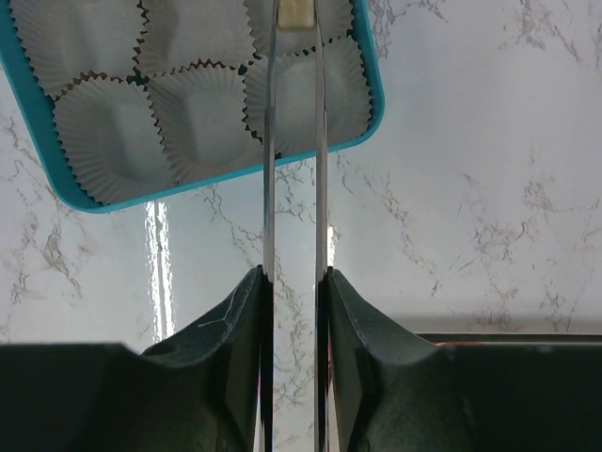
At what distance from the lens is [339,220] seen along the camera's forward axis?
26.4 cm

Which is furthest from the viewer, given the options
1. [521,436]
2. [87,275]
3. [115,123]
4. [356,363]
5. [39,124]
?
[87,275]

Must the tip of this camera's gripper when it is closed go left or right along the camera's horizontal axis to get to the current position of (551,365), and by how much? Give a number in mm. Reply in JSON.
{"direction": "right", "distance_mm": 25}

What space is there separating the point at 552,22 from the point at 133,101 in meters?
0.285

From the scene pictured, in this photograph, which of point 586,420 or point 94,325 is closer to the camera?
point 586,420

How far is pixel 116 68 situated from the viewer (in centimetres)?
23.2

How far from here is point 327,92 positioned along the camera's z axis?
0.244 meters

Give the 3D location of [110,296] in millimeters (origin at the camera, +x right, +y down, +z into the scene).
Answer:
(-136, 50, 263)

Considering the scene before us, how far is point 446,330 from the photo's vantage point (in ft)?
0.940

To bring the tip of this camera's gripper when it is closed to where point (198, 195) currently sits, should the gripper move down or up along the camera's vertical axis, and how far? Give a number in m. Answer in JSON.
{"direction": "up", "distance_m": 0.042}

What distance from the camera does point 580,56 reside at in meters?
0.255

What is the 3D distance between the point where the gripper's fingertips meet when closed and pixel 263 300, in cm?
2.1

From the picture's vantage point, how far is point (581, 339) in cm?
27.8

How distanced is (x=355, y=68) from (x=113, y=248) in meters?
0.201

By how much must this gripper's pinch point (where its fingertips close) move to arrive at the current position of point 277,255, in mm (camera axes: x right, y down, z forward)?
(-13, 0, 117)

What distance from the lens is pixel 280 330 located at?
27.7 centimetres

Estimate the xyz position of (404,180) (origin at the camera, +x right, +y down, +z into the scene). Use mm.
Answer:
(75, -33, 262)

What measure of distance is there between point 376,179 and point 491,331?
155mm

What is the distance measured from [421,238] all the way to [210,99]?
177 millimetres

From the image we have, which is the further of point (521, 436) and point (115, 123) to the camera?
point (115, 123)

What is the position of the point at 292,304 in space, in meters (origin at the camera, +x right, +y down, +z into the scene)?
(-0.005, 0.058, 0.274)

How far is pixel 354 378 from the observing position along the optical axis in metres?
0.078

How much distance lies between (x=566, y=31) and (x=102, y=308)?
1.248 feet

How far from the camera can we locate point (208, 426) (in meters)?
0.063

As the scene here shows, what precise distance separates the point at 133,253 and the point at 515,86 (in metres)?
0.294

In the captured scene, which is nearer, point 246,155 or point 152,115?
point 152,115

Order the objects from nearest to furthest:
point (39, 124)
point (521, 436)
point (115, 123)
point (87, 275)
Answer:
point (521, 436), point (39, 124), point (115, 123), point (87, 275)
